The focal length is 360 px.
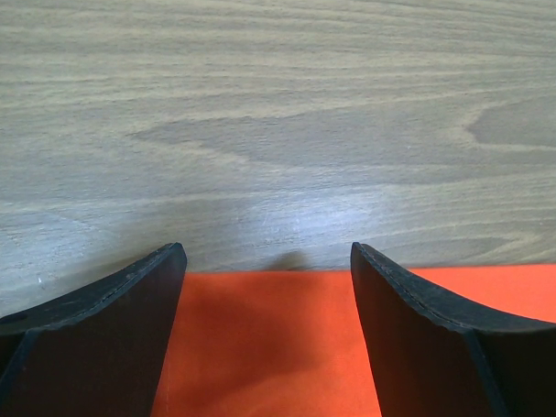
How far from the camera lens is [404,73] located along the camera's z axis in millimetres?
207

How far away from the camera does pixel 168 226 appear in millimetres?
157

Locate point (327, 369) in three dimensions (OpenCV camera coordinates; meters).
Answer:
(0.024, 0.077, 0.169)

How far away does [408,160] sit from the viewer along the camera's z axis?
0.657 feet

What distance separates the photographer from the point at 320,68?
0.621ft

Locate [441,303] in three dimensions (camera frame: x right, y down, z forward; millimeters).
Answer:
(38, 22, 82)

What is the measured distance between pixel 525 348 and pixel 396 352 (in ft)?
0.17

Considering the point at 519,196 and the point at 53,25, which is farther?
the point at 519,196

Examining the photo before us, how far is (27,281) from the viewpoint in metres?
0.14

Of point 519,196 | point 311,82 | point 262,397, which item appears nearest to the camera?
point 262,397

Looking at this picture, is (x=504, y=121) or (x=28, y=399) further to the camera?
(x=504, y=121)

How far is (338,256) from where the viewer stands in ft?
0.59

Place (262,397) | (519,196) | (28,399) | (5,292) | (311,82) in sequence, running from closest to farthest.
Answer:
(28,399) < (5,292) < (262,397) < (311,82) < (519,196)

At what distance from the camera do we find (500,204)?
0.22 metres

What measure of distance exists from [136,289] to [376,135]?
14.6 centimetres

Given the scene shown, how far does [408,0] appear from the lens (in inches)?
8.41

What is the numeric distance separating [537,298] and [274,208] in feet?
0.57

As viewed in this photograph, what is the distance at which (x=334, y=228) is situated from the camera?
181 mm

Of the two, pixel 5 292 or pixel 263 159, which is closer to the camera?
pixel 5 292

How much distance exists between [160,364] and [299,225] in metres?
0.09

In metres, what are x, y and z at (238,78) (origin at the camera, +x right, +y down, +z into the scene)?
(-0.019, -0.063, 0.175)

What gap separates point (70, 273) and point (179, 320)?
0.05m

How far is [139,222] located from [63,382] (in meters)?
0.09
